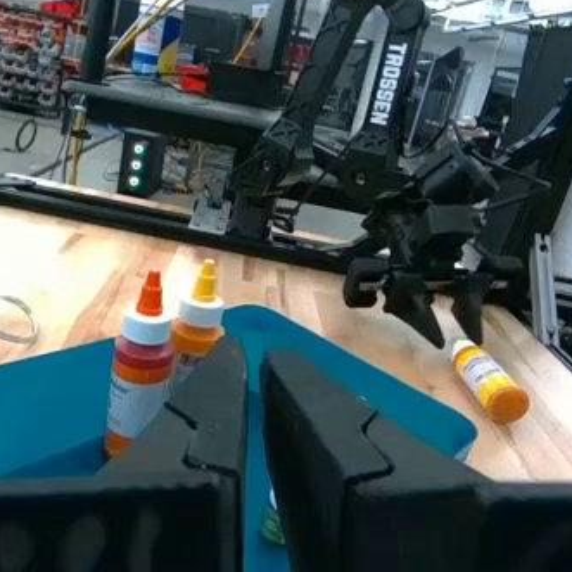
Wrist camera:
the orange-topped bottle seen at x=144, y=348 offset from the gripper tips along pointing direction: 7.5 in.
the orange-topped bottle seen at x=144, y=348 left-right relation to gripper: Left.
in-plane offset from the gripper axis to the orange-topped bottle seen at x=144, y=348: Left by 1.9 in and down by 3.9 in.
